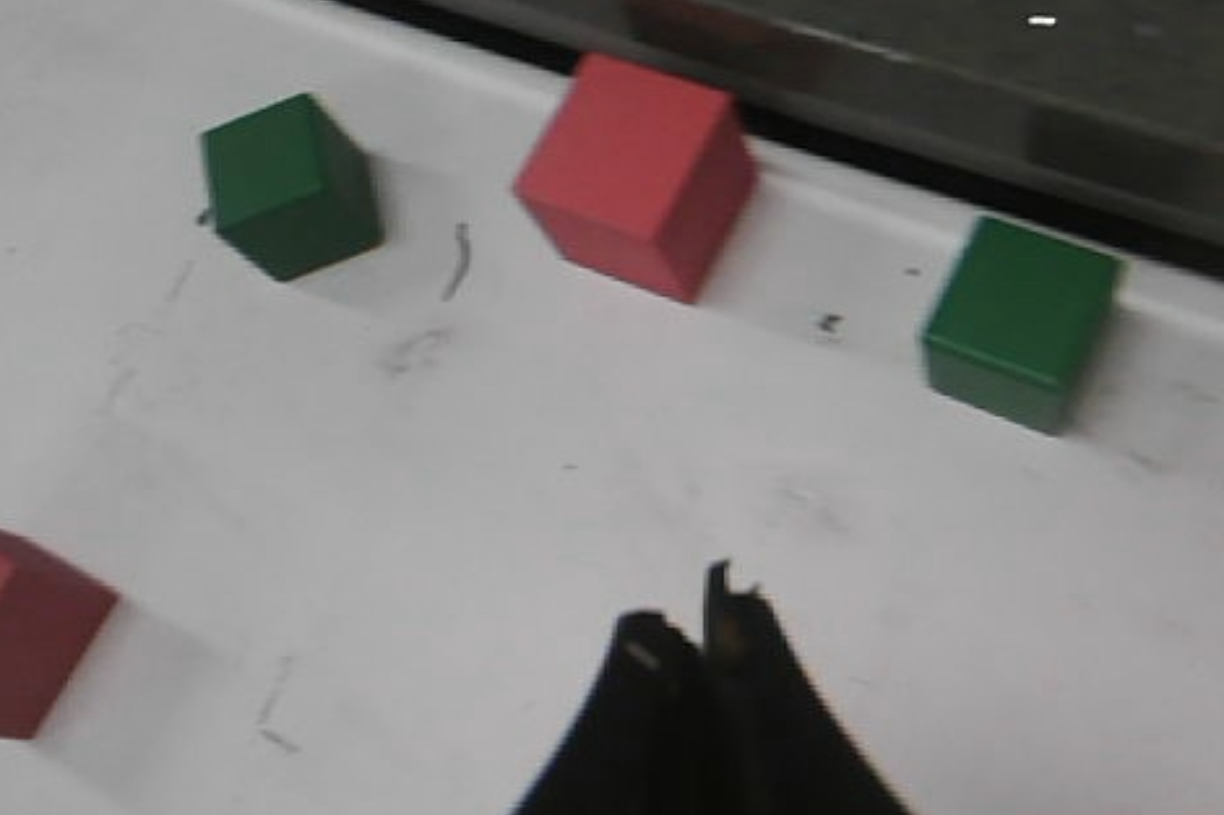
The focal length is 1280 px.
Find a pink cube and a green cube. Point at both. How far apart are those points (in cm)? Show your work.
Pink cube: pixel (639, 175), depth ≈ 43.9 cm
Green cube: pixel (1014, 326), depth ≈ 40.1 cm
Gap across the image ≈ 12.9 cm
Depth gap = 43.9 − 40.1 = 3.8 cm
Distance = √(gap across the image² + depth gap²) = √(12.9² + 3.8²) = 13.4 cm
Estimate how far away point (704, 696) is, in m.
0.097
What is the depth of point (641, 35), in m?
0.459
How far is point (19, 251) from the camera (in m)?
0.572
